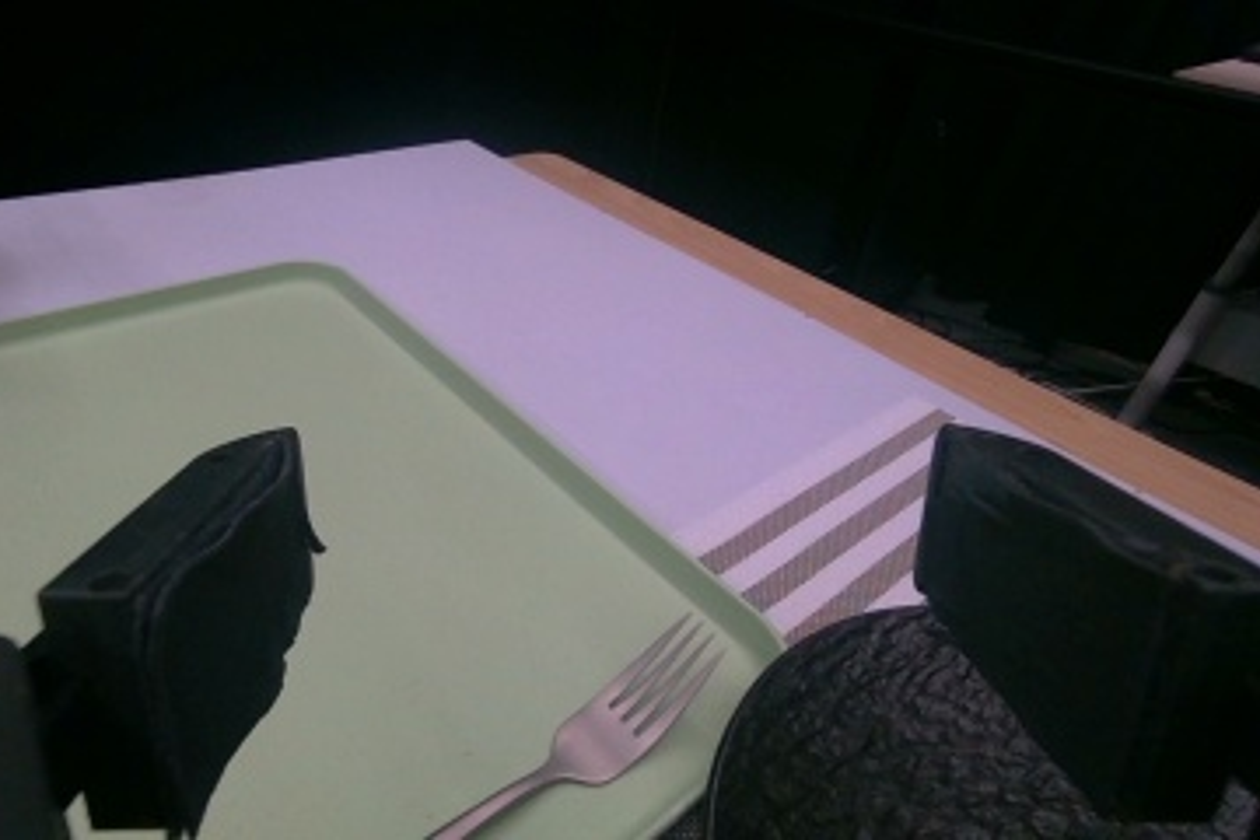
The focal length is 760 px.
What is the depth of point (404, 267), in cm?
50.0
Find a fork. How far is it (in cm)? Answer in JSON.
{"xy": [617, 726], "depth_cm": 24.2}
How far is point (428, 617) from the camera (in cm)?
27.1
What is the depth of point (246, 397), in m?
0.368
